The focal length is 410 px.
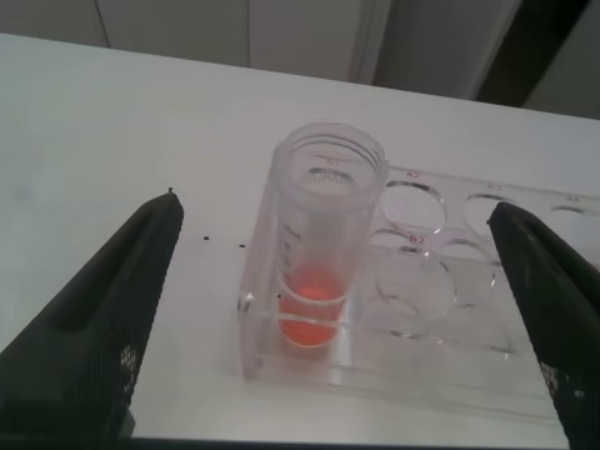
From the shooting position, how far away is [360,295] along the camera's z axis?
18.0cm

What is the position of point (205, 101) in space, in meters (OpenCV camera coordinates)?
(-0.070, -0.091, 0.301)

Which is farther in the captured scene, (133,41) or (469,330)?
(133,41)

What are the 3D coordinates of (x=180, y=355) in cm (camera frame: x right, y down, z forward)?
(-5.6, 6.1, 18.9)

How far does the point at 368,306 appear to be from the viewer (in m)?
0.181

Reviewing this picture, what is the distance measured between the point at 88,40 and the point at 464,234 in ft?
4.094

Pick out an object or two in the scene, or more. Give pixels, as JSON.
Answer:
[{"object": "clear rack", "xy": [505, 326]}]

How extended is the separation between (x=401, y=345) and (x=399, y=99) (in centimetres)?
21.0

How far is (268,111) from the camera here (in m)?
0.302

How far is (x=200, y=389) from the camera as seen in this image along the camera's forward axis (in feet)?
0.595

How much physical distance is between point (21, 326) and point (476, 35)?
0.926 m

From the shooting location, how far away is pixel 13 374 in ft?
0.214

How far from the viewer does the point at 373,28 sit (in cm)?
74.1

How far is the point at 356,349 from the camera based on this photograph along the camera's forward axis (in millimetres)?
196

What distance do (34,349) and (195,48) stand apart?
3.775ft

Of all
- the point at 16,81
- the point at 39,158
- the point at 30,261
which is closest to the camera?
the point at 30,261

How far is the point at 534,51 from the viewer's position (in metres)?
1.804

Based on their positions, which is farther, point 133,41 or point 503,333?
point 133,41
